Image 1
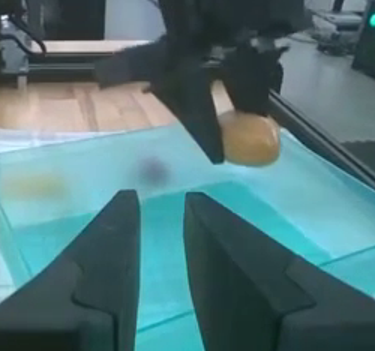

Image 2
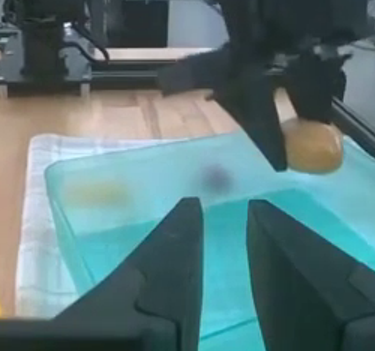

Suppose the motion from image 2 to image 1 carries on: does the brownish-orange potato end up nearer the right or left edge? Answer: left
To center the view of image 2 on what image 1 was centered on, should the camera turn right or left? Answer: right
